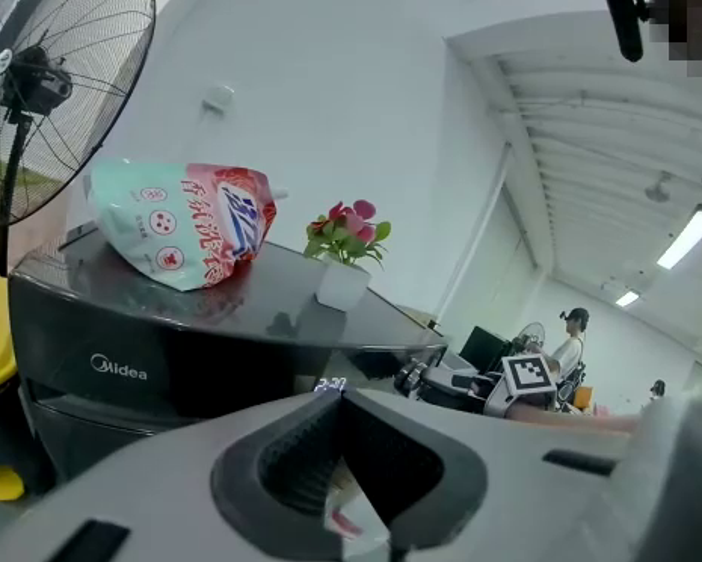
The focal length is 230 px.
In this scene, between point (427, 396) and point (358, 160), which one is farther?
point (358, 160)

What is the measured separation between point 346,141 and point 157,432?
1119mm

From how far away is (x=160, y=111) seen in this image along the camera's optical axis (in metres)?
0.509

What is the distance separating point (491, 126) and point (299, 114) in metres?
1.655

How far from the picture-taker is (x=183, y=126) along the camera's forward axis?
576 mm

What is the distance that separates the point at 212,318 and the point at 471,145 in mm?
1925

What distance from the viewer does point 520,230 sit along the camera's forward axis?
2.908 meters

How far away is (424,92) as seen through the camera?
1.048m

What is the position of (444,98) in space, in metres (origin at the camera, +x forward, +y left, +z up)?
(1.138, -0.591, 1.116)

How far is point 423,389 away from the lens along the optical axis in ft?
1.078

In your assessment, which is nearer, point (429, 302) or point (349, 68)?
point (349, 68)

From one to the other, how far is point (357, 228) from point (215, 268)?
0.593ft

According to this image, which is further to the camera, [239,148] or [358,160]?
[358,160]

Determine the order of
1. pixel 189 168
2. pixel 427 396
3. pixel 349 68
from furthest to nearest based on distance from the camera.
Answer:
pixel 349 68 → pixel 427 396 → pixel 189 168

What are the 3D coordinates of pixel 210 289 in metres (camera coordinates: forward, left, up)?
(0.206, 0.141, -0.009)

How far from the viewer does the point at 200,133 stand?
2.031 feet

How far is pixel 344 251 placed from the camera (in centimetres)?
30.1

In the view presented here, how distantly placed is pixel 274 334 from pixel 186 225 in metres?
0.126

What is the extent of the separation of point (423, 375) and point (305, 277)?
0.886 feet

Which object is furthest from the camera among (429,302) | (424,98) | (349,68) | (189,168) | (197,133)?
(429,302)

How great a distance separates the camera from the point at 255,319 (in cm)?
19.8

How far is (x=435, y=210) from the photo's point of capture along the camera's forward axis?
145.8 cm

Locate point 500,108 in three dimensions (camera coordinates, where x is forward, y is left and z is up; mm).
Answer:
(1413, -1234, 1395)
